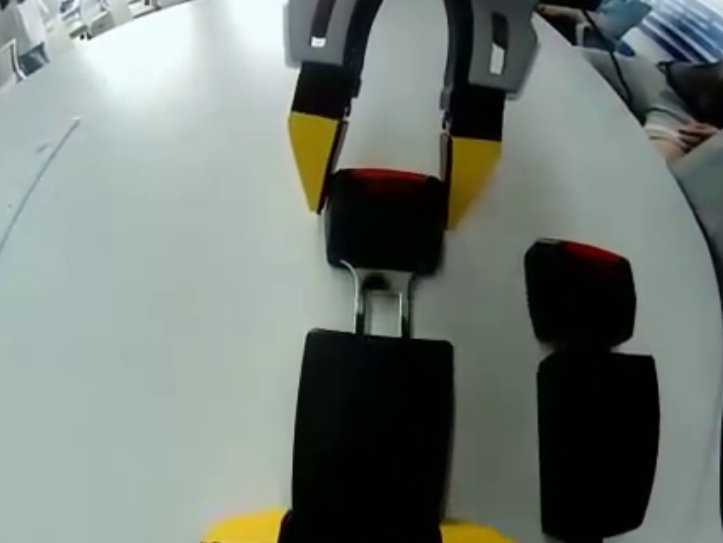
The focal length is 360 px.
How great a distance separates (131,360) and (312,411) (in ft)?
0.34

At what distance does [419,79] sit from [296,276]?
20.5 centimetres

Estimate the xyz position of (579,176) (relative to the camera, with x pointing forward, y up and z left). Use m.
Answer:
(0.215, 0.075, -0.150)

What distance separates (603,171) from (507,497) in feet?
0.78

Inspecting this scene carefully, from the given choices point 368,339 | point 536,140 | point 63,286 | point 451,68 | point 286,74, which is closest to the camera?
point 368,339

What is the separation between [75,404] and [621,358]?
252mm

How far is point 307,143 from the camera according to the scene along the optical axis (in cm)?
15.1

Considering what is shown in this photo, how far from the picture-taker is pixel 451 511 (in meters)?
0.11

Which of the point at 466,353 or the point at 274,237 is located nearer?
the point at 466,353

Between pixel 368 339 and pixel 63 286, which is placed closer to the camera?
pixel 368 339

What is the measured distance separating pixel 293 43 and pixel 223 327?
0.422ft

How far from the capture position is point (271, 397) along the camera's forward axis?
5.33 inches

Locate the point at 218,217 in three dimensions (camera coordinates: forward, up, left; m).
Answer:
(0.184, 0.032, 0.076)

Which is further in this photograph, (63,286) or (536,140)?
(536,140)

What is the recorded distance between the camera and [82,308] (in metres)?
0.15

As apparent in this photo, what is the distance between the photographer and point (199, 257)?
0.558 feet

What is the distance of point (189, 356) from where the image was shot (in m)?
0.14

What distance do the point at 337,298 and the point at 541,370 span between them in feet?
0.30

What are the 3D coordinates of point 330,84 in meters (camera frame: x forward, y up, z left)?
(0.139, 0.081, 0.012)

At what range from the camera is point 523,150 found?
0.729 ft

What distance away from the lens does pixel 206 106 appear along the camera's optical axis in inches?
9.66

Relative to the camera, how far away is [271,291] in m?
0.16

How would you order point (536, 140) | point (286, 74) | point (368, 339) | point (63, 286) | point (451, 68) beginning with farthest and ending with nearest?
point (286, 74), point (536, 140), point (63, 286), point (451, 68), point (368, 339)
